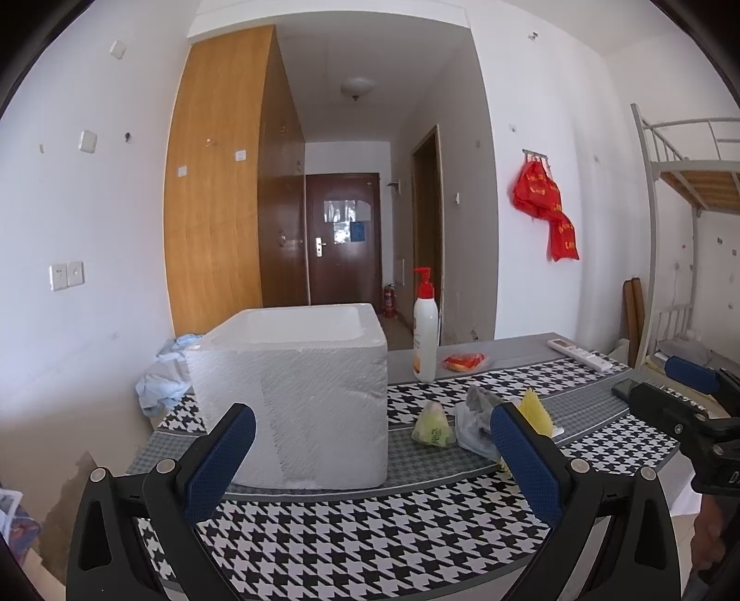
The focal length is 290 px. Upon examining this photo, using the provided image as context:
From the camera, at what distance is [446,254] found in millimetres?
2135

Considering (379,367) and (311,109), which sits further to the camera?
(311,109)

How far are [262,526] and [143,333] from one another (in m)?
1.324

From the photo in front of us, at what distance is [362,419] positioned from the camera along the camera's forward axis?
9.22 inches

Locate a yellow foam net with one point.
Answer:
(534, 409)

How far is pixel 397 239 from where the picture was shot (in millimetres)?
3628

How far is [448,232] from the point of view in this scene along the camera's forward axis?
202.8 cm

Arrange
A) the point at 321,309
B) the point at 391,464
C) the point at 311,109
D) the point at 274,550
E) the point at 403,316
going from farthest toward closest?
the point at 403,316
the point at 311,109
the point at 321,309
the point at 391,464
the point at 274,550

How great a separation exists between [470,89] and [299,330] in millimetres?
1915

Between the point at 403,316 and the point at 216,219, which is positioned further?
the point at 403,316

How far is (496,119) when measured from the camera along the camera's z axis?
1204 mm

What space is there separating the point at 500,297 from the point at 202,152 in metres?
1.843

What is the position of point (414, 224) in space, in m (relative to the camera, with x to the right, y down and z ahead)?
(0.442, -1.008, 2.829)

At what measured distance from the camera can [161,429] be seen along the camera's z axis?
1.066ft

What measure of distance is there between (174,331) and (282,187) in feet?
4.295

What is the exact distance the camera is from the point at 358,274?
3.935 meters

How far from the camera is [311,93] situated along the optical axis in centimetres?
202.6

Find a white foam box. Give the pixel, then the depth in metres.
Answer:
[296, 365], 0.217 metres

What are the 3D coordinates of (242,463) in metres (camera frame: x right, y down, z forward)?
(-0.129, 0.142, 0.237)
